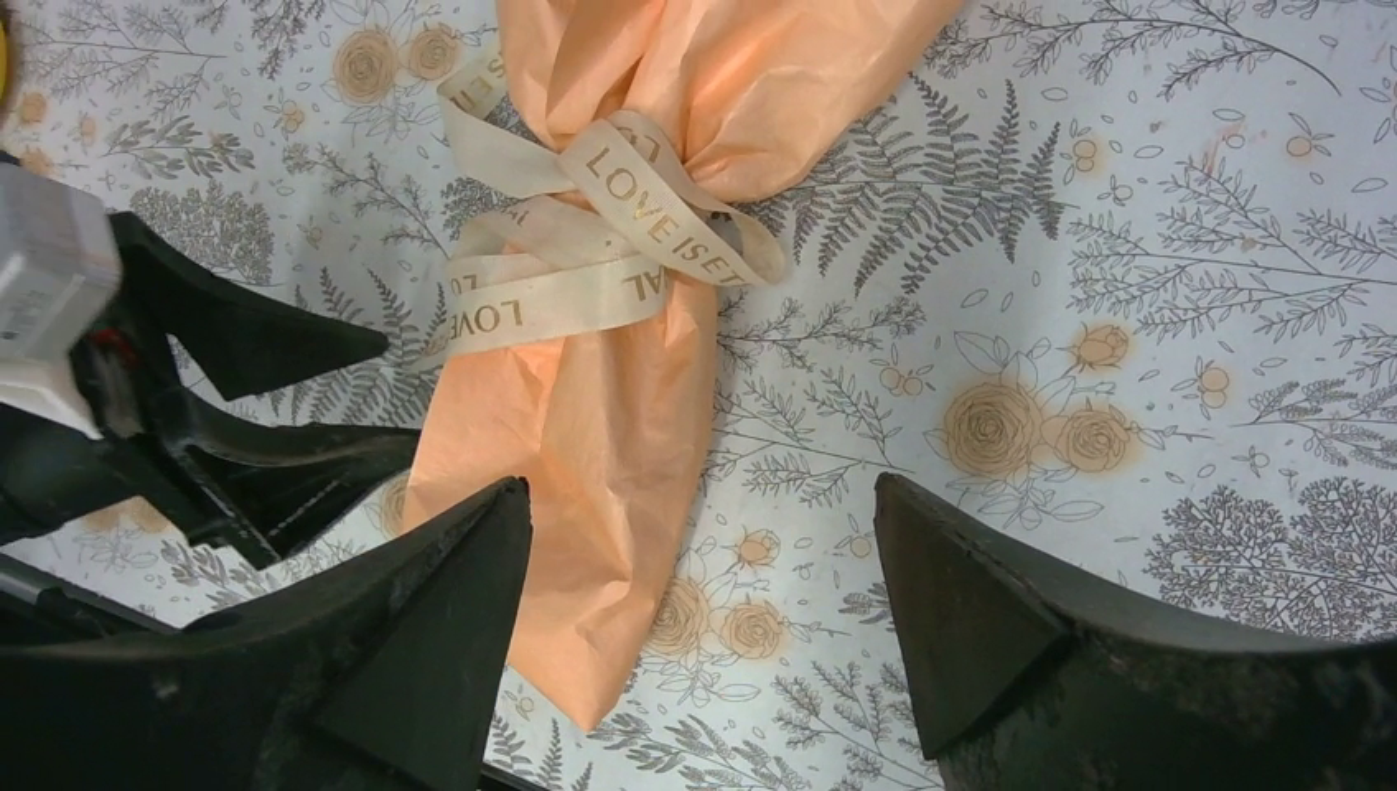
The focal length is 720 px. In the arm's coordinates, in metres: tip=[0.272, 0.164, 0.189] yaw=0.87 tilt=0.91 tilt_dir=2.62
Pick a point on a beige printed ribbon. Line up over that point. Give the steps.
Beige printed ribbon: pixel (584, 279)
Spot straight below the gripper: (799, 446)
Error right in the picture ≈ -0.072 m
Error up in the picture ≈ 0.067 m
Picture right, in the arm's axes = (cos(yaw), sin(yaw)) = (cos(0.87), sin(0.87)) = (0.645, 0.764)
Picture up, in the arm's axes = (-sin(yaw), cos(yaw)) = (-0.764, 0.645)
Move = error right × picture right + error up × picture up = -0.072 × (0.645, 0.764) + 0.067 × (-0.764, 0.645) = (-0.098, -0.012) m
Target = tip + move = (0.272, 0.164) + (-0.098, -0.012) = (0.174, 0.152) m
Distance to move = √((-0.098)² + (-0.012)²) = 0.099 m
Already lined up (within 0.02 m)? 0.099 ≥ 0.02, so no
